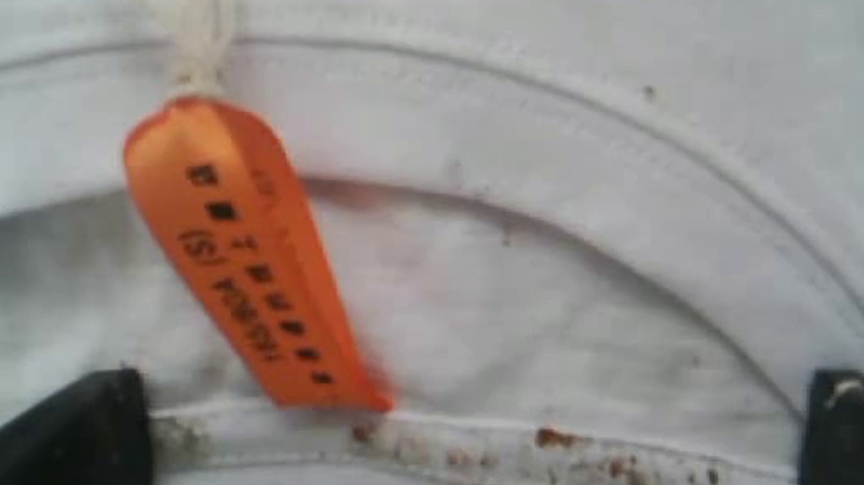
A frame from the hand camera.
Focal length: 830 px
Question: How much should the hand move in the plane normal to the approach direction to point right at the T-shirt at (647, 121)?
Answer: 22 mm right, 44 mm up

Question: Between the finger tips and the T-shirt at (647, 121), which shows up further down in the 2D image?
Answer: the finger tips

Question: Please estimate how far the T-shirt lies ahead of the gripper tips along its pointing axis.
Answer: 7 mm

